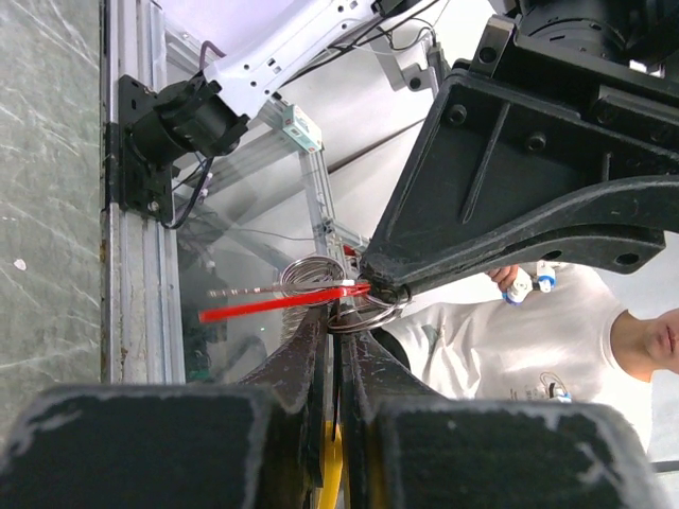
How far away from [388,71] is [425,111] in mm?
523

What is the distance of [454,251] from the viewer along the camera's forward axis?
0.124 metres

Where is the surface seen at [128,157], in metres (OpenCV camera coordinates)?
(-0.252, -0.120, 0.496)

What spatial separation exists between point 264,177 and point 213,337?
0.647 metres

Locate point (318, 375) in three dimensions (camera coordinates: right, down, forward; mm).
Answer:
(-4, 26, 90)

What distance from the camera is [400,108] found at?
4.216 feet

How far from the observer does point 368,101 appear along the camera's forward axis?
1212 mm

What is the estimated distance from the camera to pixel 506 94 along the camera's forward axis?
0.138 m

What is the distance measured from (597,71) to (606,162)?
0.099 ft

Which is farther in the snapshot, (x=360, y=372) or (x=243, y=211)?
(x=243, y=211)

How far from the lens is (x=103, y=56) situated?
0.528m

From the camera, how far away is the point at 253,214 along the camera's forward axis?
1.158 meters

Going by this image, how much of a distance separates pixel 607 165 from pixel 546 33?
7.7 cm

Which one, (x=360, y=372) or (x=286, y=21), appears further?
(x=286, y=21)

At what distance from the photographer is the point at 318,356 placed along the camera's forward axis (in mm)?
97

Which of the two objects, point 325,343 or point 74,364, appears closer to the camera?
point 325,343

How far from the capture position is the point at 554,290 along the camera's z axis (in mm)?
1041

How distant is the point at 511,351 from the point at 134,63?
98.6 centimetres

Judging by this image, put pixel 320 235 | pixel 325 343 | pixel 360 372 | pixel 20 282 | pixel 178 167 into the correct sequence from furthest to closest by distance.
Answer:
1. pixel 320 235
2. pixel 178 167
3. pixel 20 282
4. pixel 325 343
5. pixel 360 372

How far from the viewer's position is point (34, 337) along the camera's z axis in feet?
1.160

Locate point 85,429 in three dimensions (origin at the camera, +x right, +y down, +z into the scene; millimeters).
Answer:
(-18, 13, 30)

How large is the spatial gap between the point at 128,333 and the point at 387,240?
39.6 centimetres

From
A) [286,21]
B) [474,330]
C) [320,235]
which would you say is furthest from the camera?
[474,330]
